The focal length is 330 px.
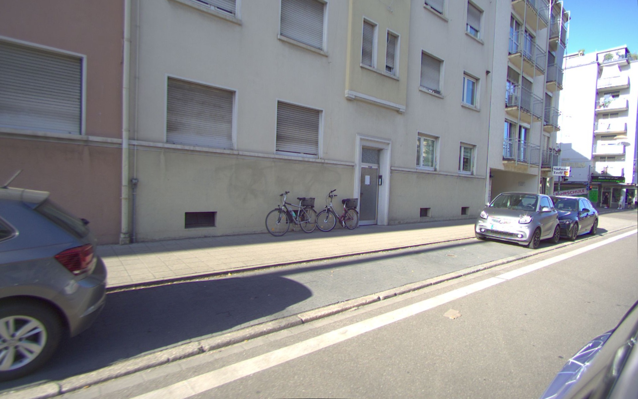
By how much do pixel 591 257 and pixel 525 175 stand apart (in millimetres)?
16961

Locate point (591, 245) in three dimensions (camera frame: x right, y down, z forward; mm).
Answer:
(8291, 1449, 9894)

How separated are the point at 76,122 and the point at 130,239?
2.42 m

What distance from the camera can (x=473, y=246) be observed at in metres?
8.76

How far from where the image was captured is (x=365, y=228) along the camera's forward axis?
10.4 metres

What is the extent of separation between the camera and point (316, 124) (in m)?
9.99

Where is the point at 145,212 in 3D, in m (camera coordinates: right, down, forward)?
(-3.64, 0.36, 7.08)

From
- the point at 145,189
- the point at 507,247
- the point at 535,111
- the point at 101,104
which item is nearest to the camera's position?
the point at 101,104

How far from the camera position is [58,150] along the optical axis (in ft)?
20.0

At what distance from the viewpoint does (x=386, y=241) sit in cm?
862

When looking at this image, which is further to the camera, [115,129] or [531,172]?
[531,172]

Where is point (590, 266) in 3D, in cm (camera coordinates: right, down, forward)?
(590, 145, 704)

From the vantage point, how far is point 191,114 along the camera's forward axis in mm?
7711

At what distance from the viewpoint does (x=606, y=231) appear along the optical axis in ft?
44.4

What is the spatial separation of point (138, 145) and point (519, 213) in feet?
32.6

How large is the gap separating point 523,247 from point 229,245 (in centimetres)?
784

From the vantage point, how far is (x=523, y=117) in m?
19.5

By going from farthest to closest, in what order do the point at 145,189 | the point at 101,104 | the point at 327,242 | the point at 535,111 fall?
the point at 535,111 → the point at 327,242 → the point at 145,189 → the point at 101,104

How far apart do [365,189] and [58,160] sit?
31.0 ft

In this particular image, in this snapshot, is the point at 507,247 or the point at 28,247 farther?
the point at 507,247

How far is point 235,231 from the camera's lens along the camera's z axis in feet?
27.5

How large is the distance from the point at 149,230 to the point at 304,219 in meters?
4.02

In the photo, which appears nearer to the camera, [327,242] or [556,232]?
[327,242]
